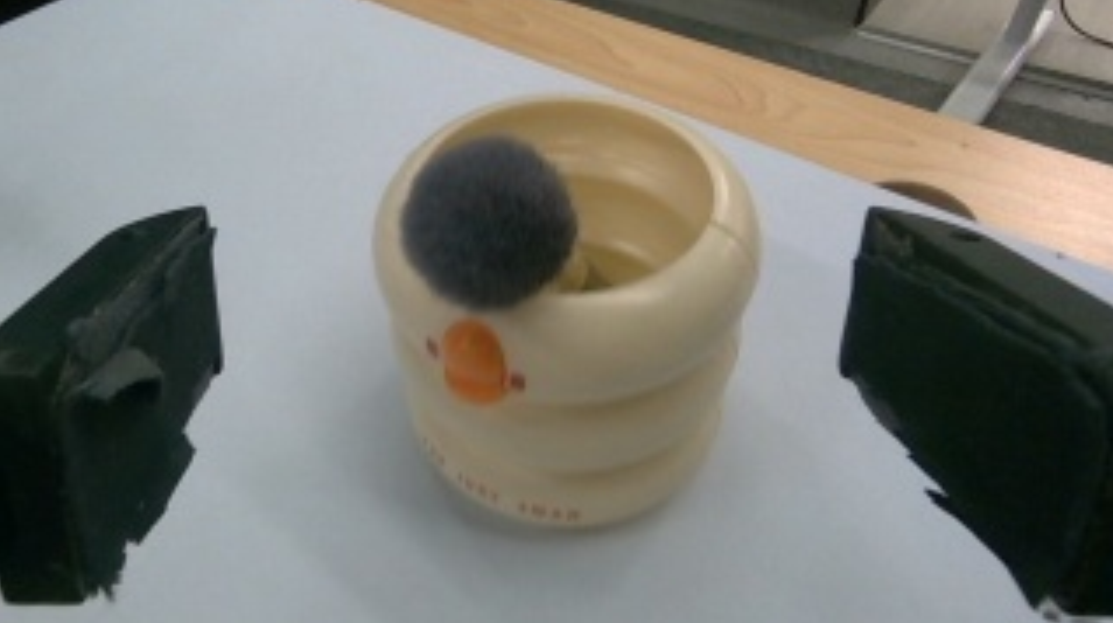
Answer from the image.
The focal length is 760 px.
If you rescaled a life-size picture of the cream-coloured ribbed cup to the real size of the dark grey fuzzy ball, would it get bigger?
Answer: no
If the dark grey fuzzy ball and the cream-coloured ribbed cup were moved into a crowded drawer, which would need the larger clear patch, the dark grey fuzzy ball or the cream-coloured ribbed cup?
Answer: the cream-coloured ribbed cup
If you crop this photo a little at a time from the top edge, which of the cream-coloured ribbed cup or the dark grey fuzzy ball gets cut off first?
Answer: the dark grey fuzzy ball
